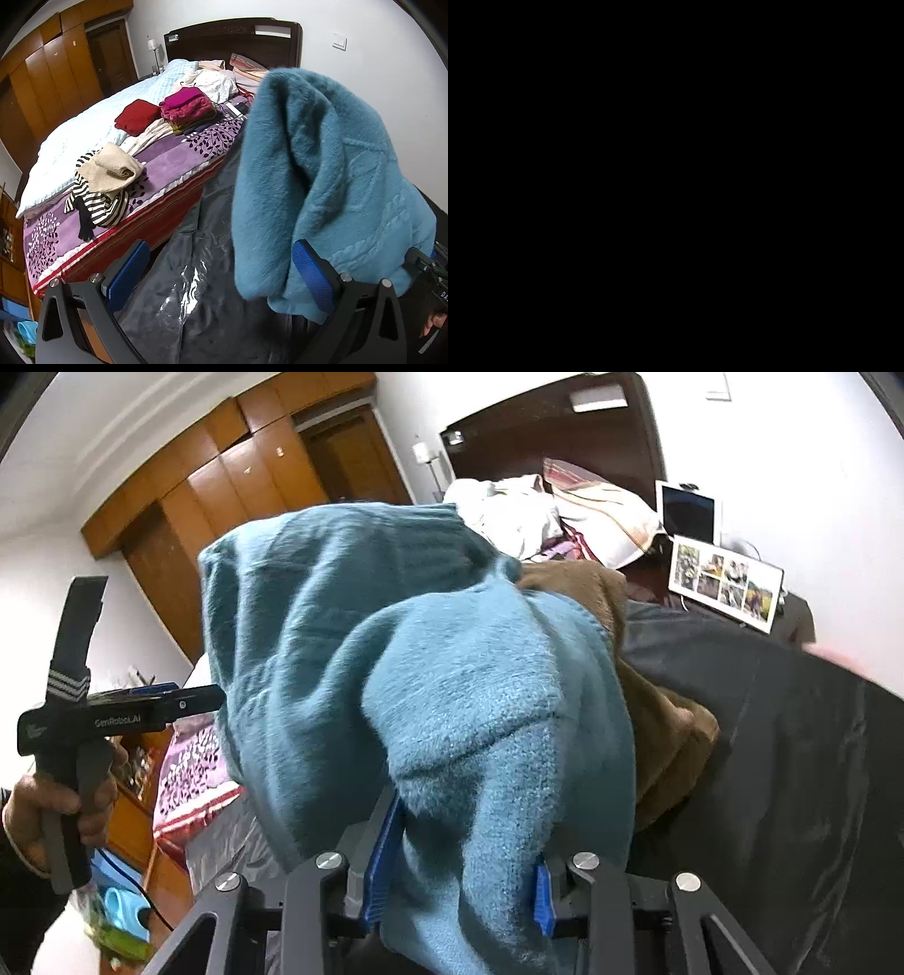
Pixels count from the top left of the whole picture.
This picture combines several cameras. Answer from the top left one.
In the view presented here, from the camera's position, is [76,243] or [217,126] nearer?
[76,243]

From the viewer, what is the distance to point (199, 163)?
79.3 cm

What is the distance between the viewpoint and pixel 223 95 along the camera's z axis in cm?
107.8

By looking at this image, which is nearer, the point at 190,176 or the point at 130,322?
the point at 130,322

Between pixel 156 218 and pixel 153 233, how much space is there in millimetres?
103

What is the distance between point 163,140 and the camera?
2.789 feet

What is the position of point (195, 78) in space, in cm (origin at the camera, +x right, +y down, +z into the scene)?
(-19.2, -86.2, 112.9)

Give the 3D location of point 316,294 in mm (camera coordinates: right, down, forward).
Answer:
(52, 56, 70)

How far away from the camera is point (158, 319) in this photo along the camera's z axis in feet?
0.666

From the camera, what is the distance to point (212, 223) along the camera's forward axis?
31.3 centimetres

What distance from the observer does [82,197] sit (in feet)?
1.950

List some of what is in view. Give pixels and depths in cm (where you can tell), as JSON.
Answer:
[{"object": "red folded garment", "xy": [137, 116], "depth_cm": 87.5}, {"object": "fuzzy teal sweater", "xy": [322, 174]}, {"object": "grey sheet", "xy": [196, 294], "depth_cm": 23.5}]

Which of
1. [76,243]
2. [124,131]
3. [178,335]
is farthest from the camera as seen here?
[124,131]

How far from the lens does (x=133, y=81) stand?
2.859 m

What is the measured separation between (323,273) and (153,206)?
0.736 meters

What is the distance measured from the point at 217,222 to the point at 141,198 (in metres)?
0.500

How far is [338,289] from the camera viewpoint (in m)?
0.057
